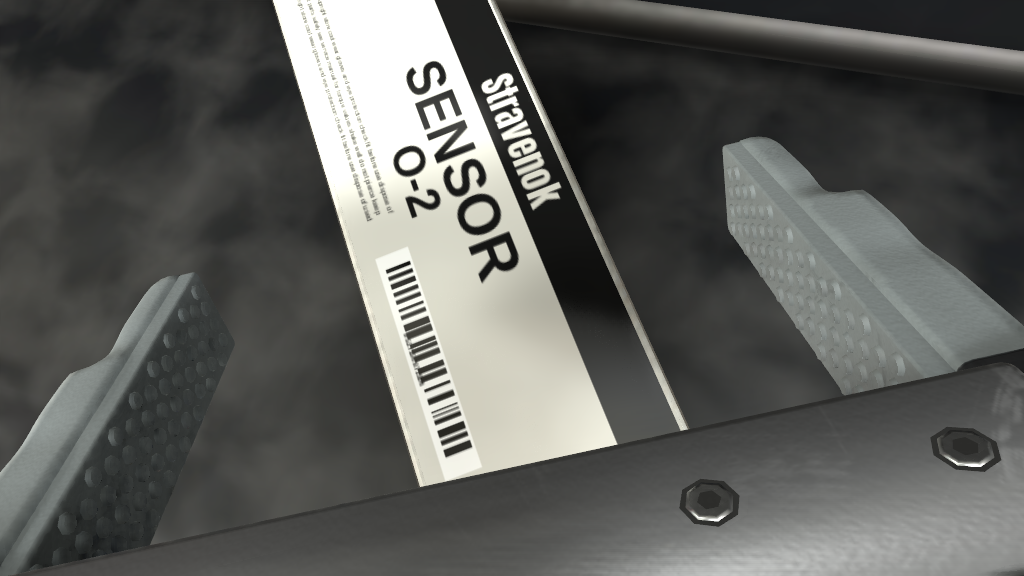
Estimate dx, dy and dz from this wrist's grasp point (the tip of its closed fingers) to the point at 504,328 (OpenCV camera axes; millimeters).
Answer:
(8, 19, 44)

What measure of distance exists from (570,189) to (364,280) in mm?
65

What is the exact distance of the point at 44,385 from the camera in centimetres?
31.2

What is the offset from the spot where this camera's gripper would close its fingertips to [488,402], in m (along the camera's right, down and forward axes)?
(0.004, 0.039, 0.038)

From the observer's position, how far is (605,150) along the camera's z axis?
1.023 ft

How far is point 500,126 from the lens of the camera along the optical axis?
21.8cm

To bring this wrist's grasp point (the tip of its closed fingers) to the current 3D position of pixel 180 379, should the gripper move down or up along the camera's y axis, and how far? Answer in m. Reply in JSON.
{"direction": "down", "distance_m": 0.025}

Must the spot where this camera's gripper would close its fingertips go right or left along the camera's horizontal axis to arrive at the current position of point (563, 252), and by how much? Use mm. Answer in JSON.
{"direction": "right", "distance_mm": 24}

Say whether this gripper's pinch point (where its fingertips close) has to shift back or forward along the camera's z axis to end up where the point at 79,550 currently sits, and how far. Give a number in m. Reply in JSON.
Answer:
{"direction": "back", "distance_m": 0.053}

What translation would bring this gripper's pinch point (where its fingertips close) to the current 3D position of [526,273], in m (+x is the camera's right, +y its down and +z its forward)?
(0.014, 0.004, 0.048)

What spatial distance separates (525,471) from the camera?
66 millimetres

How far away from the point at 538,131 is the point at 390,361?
3.19 inches

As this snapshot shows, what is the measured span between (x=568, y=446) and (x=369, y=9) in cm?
15.8

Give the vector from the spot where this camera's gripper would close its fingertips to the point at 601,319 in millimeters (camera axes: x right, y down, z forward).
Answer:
(34, 17, 41)

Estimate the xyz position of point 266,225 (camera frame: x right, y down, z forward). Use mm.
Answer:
(-111, -28, 323)

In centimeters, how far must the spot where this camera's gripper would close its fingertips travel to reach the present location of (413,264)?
5.7

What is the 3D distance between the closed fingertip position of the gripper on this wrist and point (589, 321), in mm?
54

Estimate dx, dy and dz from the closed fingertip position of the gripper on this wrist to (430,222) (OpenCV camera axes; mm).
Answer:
(-14, -11, 58)

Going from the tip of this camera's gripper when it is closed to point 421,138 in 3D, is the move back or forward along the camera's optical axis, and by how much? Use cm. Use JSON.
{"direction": "forward", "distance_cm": 6.8}

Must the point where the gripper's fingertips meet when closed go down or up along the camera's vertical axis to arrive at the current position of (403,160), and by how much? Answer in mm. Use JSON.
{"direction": "up", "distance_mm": 31}
